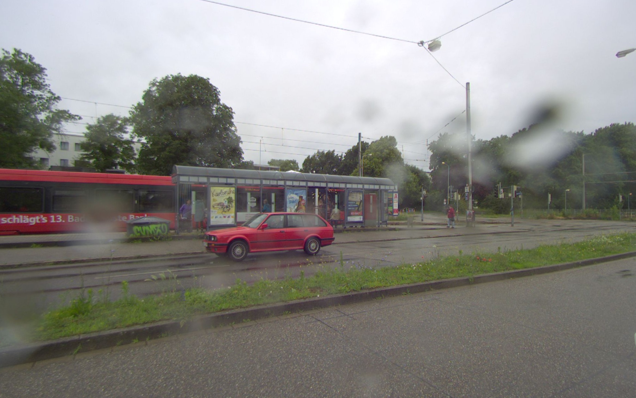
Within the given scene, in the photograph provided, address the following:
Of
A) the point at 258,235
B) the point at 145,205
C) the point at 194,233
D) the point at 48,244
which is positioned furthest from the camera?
the point at 145,205

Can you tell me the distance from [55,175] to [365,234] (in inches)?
628

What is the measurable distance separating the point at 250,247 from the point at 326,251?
2.82 metres

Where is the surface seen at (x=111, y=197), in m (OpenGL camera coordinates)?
(-11.26, 0.08, -18.64)

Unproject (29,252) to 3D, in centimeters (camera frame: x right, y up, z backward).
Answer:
(-889, -159, -1059)

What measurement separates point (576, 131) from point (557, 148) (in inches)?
516

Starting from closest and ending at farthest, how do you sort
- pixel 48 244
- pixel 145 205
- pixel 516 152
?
pixel 48 244 < pixel 145 205 < pixel 516 152

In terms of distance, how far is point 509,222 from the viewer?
2860 cm

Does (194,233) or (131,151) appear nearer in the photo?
(194,233)

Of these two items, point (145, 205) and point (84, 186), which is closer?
point (84, 186)

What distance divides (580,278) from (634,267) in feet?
15.1

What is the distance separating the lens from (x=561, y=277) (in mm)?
6672

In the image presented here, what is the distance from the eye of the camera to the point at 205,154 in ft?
148

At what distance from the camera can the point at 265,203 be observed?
17843 mm

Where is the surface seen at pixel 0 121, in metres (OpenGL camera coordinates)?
(-30.68, 7.19, -33.20)

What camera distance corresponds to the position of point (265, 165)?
57.5m

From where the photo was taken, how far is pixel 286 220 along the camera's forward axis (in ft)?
35.1

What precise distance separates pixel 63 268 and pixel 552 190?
74699mm

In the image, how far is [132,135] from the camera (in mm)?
57166

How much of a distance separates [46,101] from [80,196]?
40659 millimetres

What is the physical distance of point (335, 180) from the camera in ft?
64.3

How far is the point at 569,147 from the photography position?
214ft

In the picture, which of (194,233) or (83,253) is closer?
(83,253)
